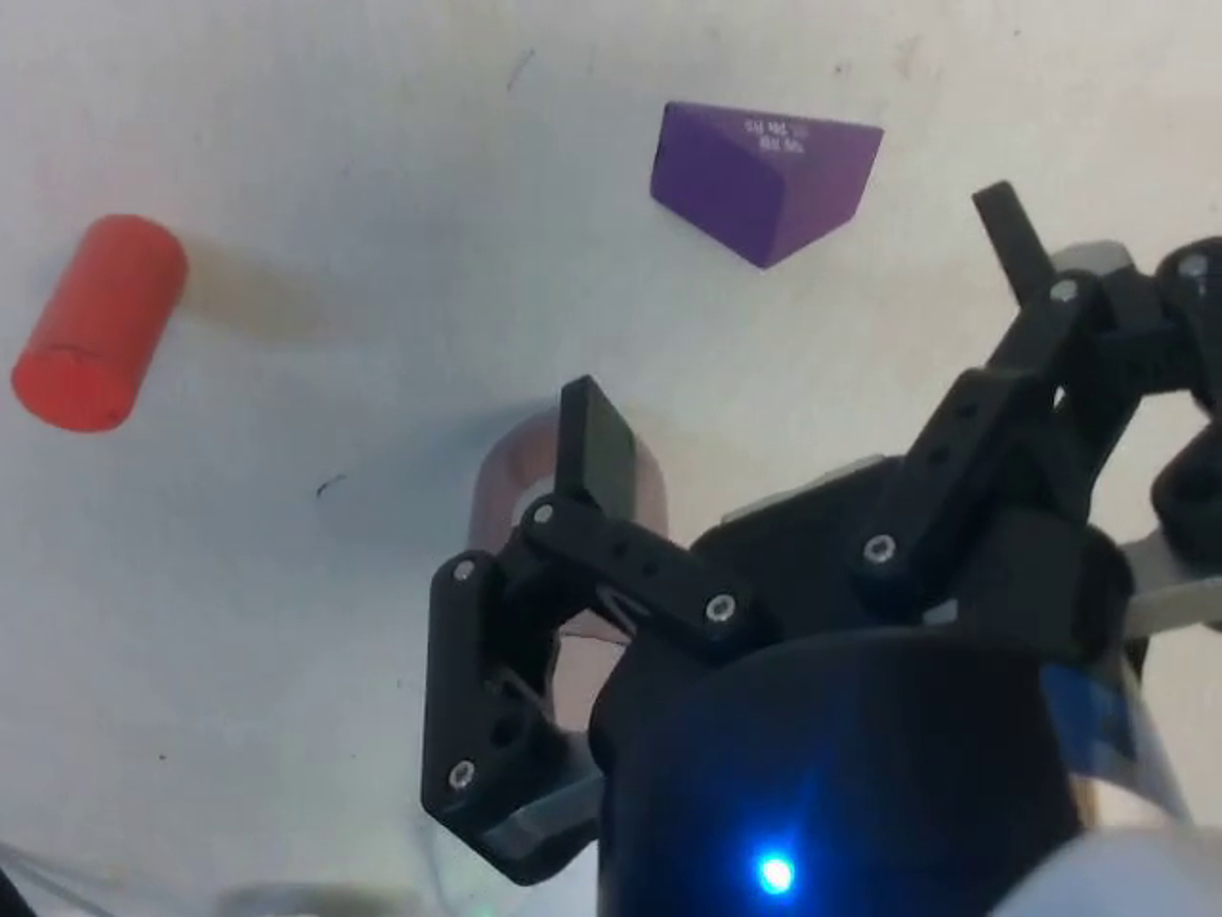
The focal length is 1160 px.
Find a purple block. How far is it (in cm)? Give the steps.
Pixel: (766, 182)
Edges: (654, 176), (859, 201)
Span in pixels = √((859 - 654)² + (201 - 176)²) = 207 px
Real span ≈ 5.6 cm
Depth = focal length × real span / span in pixels = 1160 × 5.6 / 207 = 31.4 cm
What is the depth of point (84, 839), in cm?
60.2
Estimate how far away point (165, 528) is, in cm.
42.4
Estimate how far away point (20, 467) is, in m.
0.401
